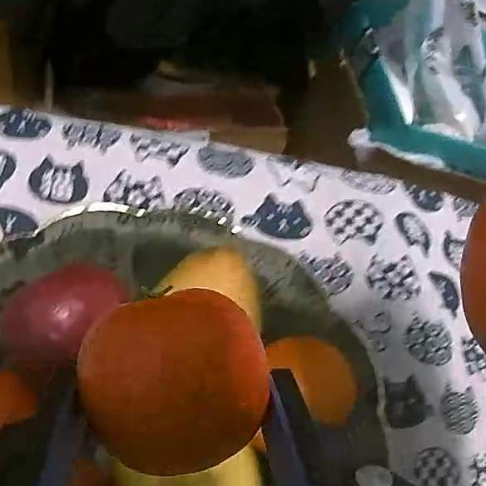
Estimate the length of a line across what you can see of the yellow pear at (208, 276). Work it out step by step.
Real size ≈ 4.5 cm
Opposite edges: (179, 263), (259, 299)
Size in pixels = sqrt((259 - 179)^2 + (299 - 263)^2) = 88 px
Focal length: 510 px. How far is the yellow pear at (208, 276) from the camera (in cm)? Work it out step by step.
Distance = focal length * real size / size in pixels = 510 * 4.5 / 88 = 26.1 cm
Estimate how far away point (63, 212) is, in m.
0.317
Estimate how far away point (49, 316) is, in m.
0.224
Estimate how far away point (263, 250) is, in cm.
27.9
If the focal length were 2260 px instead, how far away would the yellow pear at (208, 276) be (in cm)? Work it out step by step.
Distance = focal length * real size / size in pixels = 2260 * 4.5 / 88 = 115.6 cm
